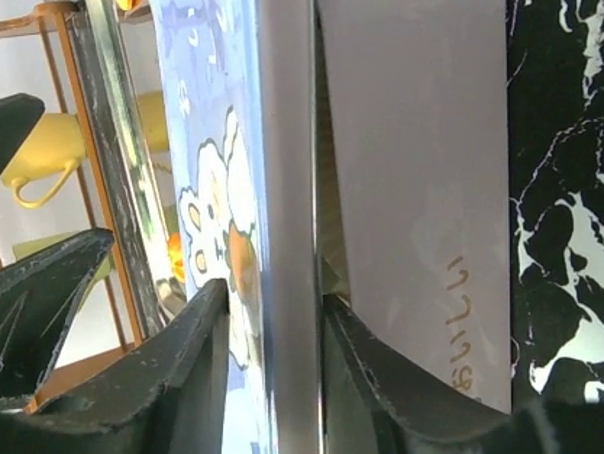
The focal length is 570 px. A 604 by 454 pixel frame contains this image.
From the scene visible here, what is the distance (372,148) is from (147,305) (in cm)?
59.0

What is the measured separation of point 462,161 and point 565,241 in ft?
0.102

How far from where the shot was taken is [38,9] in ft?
1.897

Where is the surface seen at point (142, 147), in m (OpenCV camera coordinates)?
(-0.139, -0.070, 0.489)

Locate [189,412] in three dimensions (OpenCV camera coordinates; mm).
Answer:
(-16, 26, 80)

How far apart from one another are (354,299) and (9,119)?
0.668 feet

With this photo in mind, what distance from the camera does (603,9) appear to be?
0.382 ft

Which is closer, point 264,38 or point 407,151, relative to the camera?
point 264,38

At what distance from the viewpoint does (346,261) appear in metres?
0.138

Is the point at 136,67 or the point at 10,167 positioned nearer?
the point at 136,67

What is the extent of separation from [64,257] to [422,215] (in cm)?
14.2

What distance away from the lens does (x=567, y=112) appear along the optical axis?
0.130 metres

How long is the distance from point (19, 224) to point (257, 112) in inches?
27.51

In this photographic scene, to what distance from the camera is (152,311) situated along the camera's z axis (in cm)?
65.8

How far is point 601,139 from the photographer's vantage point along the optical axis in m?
0.124

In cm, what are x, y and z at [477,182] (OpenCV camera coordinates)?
(4.4, -1.1, 14.6)

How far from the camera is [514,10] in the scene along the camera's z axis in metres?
0.134

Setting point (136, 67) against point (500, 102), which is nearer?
point (500, 102)

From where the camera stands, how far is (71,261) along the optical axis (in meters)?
0.217

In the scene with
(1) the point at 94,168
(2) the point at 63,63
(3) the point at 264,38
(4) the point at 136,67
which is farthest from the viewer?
(2) the point at 63,63

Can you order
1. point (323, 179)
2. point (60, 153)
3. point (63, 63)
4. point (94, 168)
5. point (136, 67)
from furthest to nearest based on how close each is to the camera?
point (63, 63) → point (60, 153) → point (94, 168) → point (136, 67) → point (323, 179)

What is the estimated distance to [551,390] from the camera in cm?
15.6

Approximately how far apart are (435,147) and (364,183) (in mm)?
20
